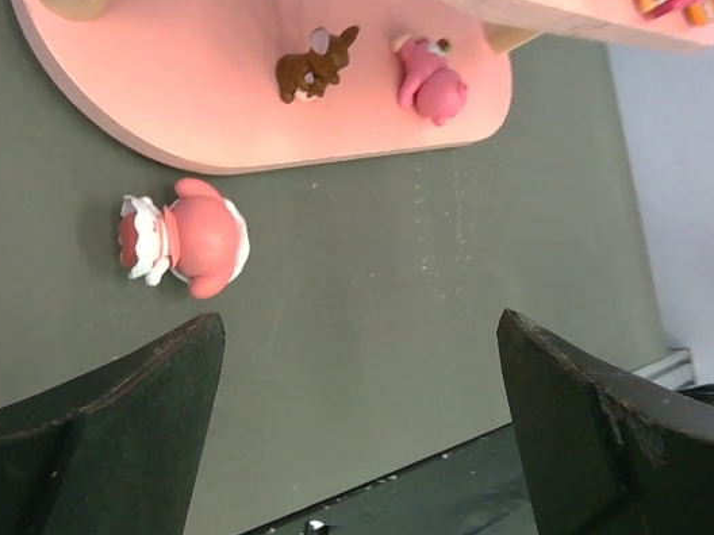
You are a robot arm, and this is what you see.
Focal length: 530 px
Camera-to-spot at <208, 411> range?
13.8 cm.

Under 86 cm from the camera, the spot at <469, 410>? True or false?
True.

How far is the spot at <187, 253> from me, looking through this camera?
24.9 cm.

From this vantage point, how far off is the spot at <395, 524>?
34.1 cm.

How far away from the viewer does the spot at <363, 439> sit?
33.9 cm.

Camera distance of the spot at <413, 299>?
38.9 cm.

How far into the scene is the spot at <386, 310>, counting from the camera?
36.9 cm.

